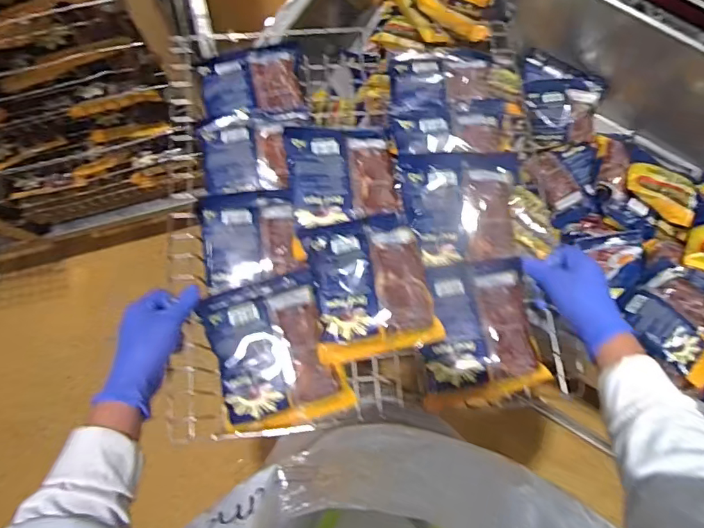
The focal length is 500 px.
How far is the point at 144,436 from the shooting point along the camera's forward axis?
1.695ft

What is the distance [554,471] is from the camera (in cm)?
128.8

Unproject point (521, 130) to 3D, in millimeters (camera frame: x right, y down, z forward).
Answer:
(302, -237, 877)

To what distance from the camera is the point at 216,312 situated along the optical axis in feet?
1.892

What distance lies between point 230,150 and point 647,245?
27.66 inches

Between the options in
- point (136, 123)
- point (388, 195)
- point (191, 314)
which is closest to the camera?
point (191, 314)

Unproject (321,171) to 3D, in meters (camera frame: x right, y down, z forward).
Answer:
(-0.037, -0.116, 0.626)

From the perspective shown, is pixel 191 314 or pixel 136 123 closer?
pixel 191 314

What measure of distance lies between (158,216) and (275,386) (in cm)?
103.8

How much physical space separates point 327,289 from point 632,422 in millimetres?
335

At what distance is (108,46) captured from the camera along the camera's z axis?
0.764 m

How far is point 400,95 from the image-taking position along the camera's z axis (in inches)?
26.40

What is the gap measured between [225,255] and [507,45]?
0.685m

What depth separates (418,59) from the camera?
0.694m

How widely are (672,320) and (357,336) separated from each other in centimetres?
51.6

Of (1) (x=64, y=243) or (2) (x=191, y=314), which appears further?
(1) (x=64, y=243)

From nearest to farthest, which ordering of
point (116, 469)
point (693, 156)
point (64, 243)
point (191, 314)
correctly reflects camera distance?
point (116, 469)
point (191, 314)
point (693, 156)
point (64, 243)

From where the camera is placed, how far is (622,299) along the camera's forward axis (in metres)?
0.819

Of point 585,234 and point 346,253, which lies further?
point 585,234

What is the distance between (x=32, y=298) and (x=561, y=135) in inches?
59.23

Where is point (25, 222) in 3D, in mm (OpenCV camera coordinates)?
(-758, -96, 1173)

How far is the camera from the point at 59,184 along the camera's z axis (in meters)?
1.077

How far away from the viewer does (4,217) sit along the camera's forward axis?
3.695 feet
